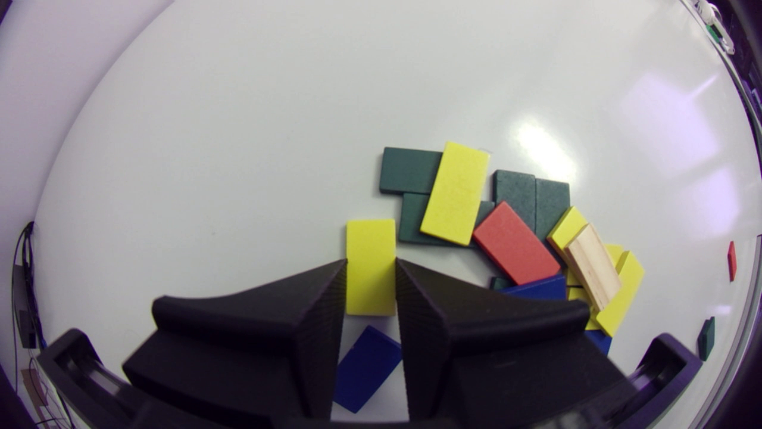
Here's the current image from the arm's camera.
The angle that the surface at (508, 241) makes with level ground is 3 degrees.
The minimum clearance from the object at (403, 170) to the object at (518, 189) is 2.6 centimeters.
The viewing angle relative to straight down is 11 degrees.
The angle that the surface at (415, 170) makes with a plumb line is 89 degrees.
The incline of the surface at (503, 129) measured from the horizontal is 0 degrees.
